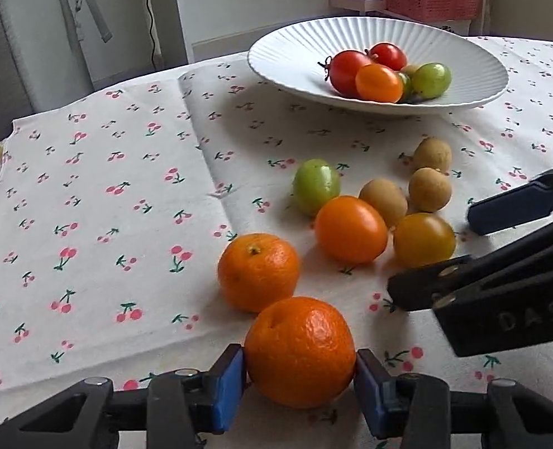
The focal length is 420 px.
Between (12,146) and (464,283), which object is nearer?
(464,283)

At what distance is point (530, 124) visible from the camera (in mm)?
306

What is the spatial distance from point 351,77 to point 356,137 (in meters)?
0.05

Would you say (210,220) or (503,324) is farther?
(210,220)

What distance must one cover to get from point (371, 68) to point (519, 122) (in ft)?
0.48

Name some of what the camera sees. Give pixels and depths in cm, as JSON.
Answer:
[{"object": "cherry cloth", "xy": [99, 191], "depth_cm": 27.7}]

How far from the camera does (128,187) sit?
27.6 centimetres

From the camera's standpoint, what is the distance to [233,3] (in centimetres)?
122.9

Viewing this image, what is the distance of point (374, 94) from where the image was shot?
11.04 inches

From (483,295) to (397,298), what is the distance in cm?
7.5

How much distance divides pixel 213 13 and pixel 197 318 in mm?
1281

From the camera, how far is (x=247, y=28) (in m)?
1.31

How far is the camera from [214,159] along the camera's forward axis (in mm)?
286

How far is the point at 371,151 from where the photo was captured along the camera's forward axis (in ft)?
0.92

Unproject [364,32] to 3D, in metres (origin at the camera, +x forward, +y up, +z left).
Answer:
(0.379, 0.194, -0.085)

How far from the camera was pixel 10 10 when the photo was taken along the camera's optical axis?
12.23 inches

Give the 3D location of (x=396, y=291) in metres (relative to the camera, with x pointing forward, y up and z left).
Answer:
(0.174, -0.029, -0.052)

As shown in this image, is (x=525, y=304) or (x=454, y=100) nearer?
(x=525, y=304)
